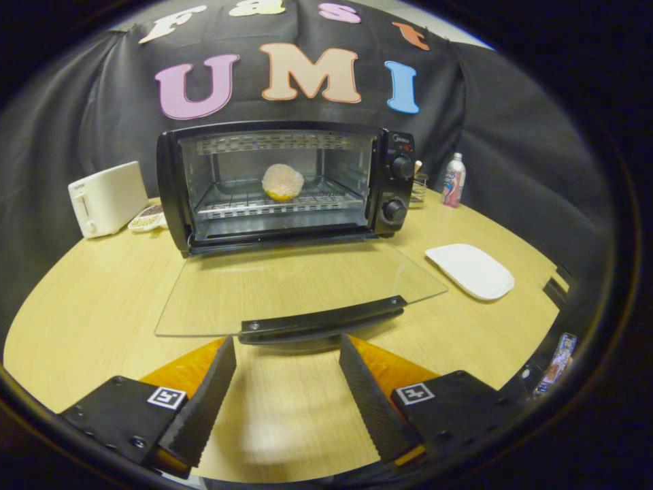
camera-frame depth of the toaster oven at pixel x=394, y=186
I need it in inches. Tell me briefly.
It's about 12.4 in away.
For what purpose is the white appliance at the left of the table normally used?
It is normally used for toasting slices of bread.
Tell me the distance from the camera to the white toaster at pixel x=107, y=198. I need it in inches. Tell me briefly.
Approximately 11.3 in.
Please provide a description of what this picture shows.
A two-jawed gripper faces an open black toaster oven with a round, pale item inside, on a light wooden table that also holds a white appliance, a white dish and a bottle, before a black cloth bearing colourful letters.
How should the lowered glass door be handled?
It should be moved gently by its black handle, without pressing down on the glass.
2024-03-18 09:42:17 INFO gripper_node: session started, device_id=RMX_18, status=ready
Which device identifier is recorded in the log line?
RMX_18
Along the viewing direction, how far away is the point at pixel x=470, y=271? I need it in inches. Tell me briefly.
11.2 in from the camera.
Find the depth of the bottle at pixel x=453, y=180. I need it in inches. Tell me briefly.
Maybe 24.0 in.
